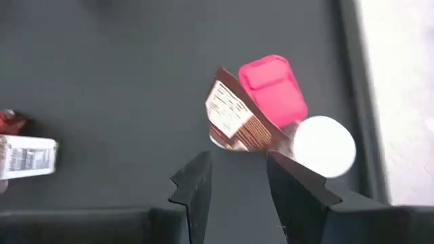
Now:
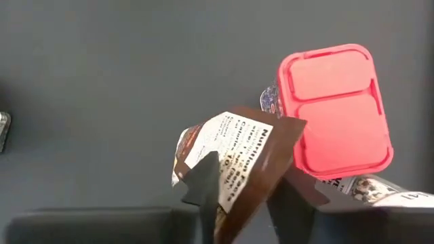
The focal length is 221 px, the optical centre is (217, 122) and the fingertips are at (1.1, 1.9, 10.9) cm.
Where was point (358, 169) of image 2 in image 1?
[291, 118]
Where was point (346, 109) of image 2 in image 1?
[278, 89]
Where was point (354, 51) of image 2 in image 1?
[276, 59]
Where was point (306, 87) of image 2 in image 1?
[255, 82]
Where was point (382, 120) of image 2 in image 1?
[297, 92]
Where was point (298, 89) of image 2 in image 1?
[252, 83]
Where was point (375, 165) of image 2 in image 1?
[299, 113]
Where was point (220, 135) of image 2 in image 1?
[223, 111]
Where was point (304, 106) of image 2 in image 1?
[256, 92]
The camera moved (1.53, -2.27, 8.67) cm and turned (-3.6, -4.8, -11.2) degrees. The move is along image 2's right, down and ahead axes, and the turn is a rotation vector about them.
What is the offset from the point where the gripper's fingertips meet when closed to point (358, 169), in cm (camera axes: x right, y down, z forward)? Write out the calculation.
Match in image 1: (291, 118)
Lens distortion: small
With the camera's turn undone = (291, 118) rotated by (3.6, 4.8, 11.2) degrees = (313, 121)
Shift in y = 121 − 169 = -48 px
Pixels from centre = 121 − 122 = -1 px
Depth = (focal length × move down − pixels from centre × move ahead) / shift = (221 × (-2.27) − (-1) × 8.67) / (-48) = (-501.67 − (-8.67)) / (-48) = -493 / (-48) = 10.3 cm
Right of the camera = (x − centre x) × depth / focal length = (358 − 217) × 10.3 / 221 = 6.6 cm
Down from the camera = (y − centre y) × depth / focal length = (169 − 122) × 10.3 / 221 = 2.2 cm
From the fingertips = (right, down, depth) − fingertips = (6.6, 2.2, 10.3) − (1.1, 1.9, 10.9) = (5.5, 0.3, -0.6) cm
Is that point where the fingertips would close? no
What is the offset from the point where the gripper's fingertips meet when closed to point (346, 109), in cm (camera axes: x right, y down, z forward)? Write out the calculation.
Match in image 1: (278, 89)
Lens distortion: small
With the camera's turn undone = (278, 89) rotated by (3.6, 4.8, 11.2) degrees = (306, 88)
Shift in x = 306 − 346 = -40 px
Pixels from centre = 306 − 217 = 89 px
Depth = (focal length × move right − pixels from centre × move ahead) / shift = (221 × 1.53 − 89 × 8.67) / (-40) = (338.13 − 771.63) / (-40) = -433.5 / (-40) = 10.8 cm
Right of the camera = (x − centre x) × depth / focal length = (346 − 217) × 10.8 / 221 = 6.3 cm
Down from the camera = (y − centre y) × depth / focal length = (109 − 122) × 10.8 / 221 = -0.6 cm
From the fingertips = (right, down, depth) − fingertips = (6.3, -0.6, 10.8) − (1.1, 1.9, 10.9) = (5.2, -2.5, -0.1) cm
Is that point where the fingertips would close? no
